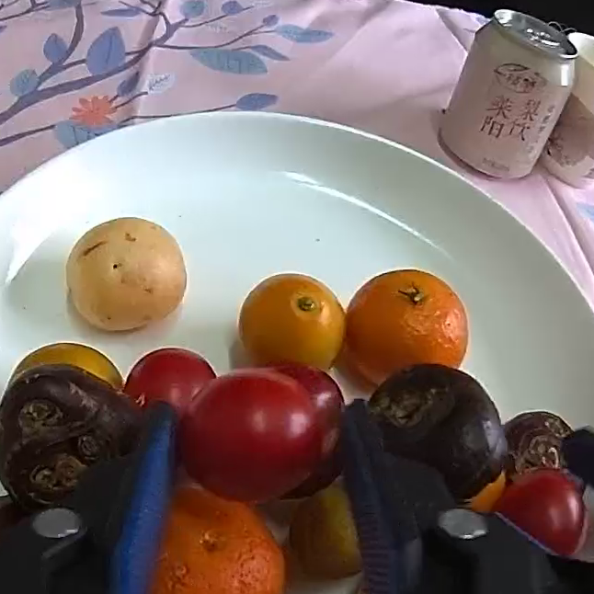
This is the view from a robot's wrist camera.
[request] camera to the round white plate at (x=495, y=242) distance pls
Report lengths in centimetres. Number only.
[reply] 24.1
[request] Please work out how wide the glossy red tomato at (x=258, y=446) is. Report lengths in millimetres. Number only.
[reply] 31
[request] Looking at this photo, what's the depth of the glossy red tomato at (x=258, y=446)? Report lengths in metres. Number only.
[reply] 0.109
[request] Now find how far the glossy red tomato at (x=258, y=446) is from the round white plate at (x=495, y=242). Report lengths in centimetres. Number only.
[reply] 17.7
